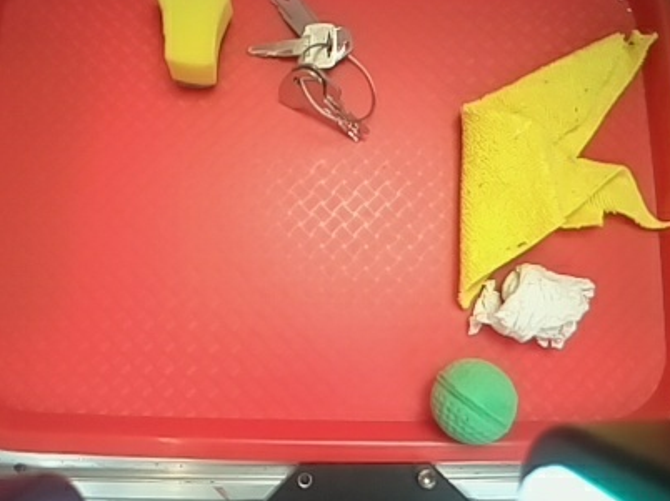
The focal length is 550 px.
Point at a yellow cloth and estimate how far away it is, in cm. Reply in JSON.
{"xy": [537, 162], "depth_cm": 26.5}
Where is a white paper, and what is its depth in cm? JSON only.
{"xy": [534, 305], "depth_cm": 26.1}
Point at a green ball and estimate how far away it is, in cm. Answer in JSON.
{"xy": [474, 400], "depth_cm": 24.4}
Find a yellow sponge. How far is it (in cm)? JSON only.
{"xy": [195, 25], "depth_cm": 27.2}
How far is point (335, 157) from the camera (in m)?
0.29
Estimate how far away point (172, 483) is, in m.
0.28
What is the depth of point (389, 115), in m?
0.29
